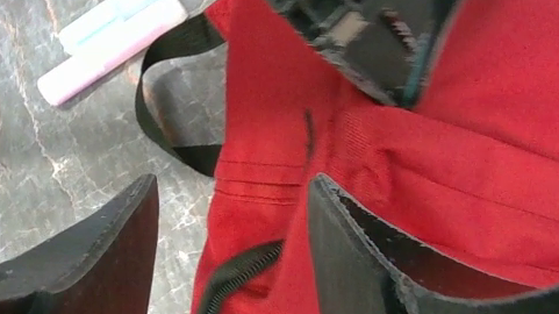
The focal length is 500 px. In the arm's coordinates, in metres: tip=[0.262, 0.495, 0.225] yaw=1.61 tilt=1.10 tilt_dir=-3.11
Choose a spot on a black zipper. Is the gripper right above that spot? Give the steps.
Black zipper: at (242, 269)
Spot straight below the gripper: (232, 206)
Gap right in the image ≈ 0.004 m
Gap up in the image ≈ -0.030 m
Image right, in the arm's axes = (cos(yaw), sin(yaw)) = (cos(1.61), sin(1.61)) = (-0.039, 0.999)
Image up, in the arm's axes = (-sin(yaw), cos(yaw)) = (-0.999, -0.039)
Move = gap right · image right + gap up · image up = 0.004 · (-0.039, 0.999) + (-0.030) · (-0.999, -0.039) = (0.030, 0.005) m
New position = tip + move = (0.262, 0.495) + (0.030, 0.005) = (0.292, 0.500) m
Length of the move = √(0.030² + 0.005²) = 0.030 m
Lined up (within 0.02 m)? 0.030 ≥ 0.02, so no
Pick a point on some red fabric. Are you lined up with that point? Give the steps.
Red fabric: at (553, 165)
Spot straight below the gripper: (232, 206)
Gap right in the image ≈ 0.152 m
Gap up in the image ≈ 0.016 m
Image right, in the arm's axes = (cos(yaw), sin(yaw)) = (cos(1.61), sin(1.61)) = (-0.039, 0.999)
Image up, in the arm's axes = (-sin(yaw), cos(yaw)) = (-0.999, -0.039)
Move = gap right · image right + gap up · image up = 0.152 · (-0.039, 0.999) + 0.016 · (-0.999, -0.039) = (-0.022, 0.151) m
New position = tip + move = (0.262, 0.495) + (-0.022, 0.151) = (0.240, 0.646) m
Length of the move = √((-0.022)² + 0.151²) = 0.153 m
Lined up (within 0.02 m)? 0.153 ≥ 0.02, so no
